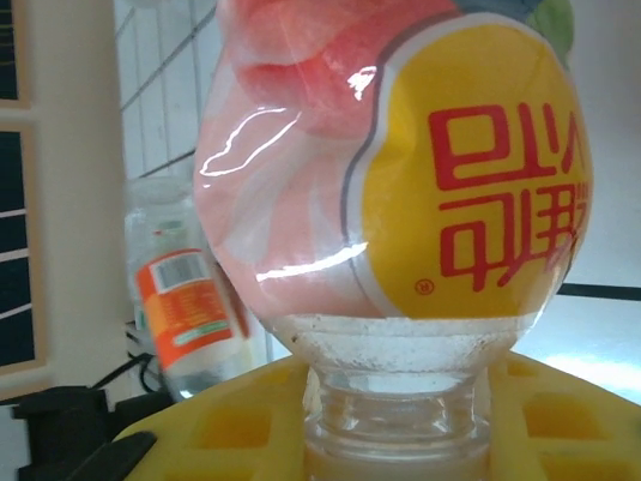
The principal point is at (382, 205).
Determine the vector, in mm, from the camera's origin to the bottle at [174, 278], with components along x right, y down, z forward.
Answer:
(-149, 52, 335)
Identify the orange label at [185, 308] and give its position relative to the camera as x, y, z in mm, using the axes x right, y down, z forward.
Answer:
(-137, 72, 327)
